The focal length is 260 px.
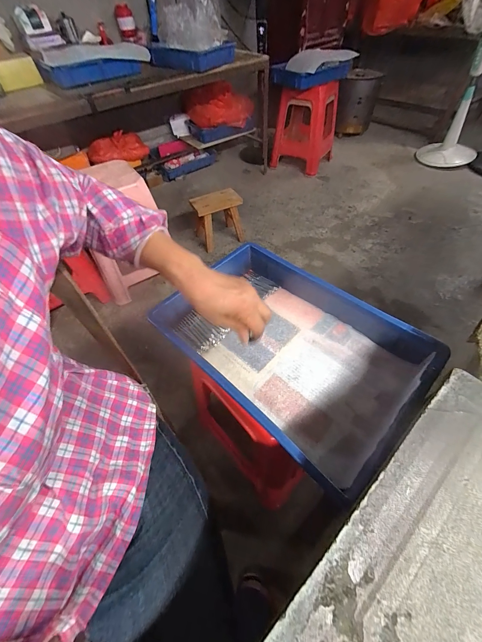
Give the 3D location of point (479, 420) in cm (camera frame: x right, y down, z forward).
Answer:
(23.2, 9.7, 25.7)

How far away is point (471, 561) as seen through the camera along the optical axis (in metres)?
0.199

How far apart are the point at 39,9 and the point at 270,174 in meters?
1.299

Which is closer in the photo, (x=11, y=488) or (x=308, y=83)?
(x=11, y=488)

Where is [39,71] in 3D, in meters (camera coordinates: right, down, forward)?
(-0.868, -1.075, 1.137)

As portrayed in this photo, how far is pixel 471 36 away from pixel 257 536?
2.562 m

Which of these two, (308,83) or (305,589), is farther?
(308,83)

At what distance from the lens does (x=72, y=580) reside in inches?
10.00

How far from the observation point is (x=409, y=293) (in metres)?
1.166

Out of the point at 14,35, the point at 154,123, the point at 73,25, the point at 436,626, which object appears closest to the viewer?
the point at 436,626

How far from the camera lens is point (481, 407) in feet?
0.865

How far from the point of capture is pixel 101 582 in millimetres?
270

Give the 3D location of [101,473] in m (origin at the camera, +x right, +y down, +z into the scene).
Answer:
(-0.158, 0.173, 0.299)

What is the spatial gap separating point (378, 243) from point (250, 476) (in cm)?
124.9

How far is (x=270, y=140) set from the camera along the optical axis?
1769 mm

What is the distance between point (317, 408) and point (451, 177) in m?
2.026

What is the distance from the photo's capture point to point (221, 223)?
1555 mm

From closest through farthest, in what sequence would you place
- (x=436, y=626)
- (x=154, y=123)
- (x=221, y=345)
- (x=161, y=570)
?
1. (x=436, y=626)
2. (x=161, y=570)
3. (x=221, y=345)
4. (x=154, y=123)

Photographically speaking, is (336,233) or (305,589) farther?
(336,233)

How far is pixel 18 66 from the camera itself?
1116 millimetres

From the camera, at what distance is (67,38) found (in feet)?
3.959

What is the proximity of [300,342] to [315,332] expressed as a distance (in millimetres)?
40

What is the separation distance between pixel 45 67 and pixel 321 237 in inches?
56.62
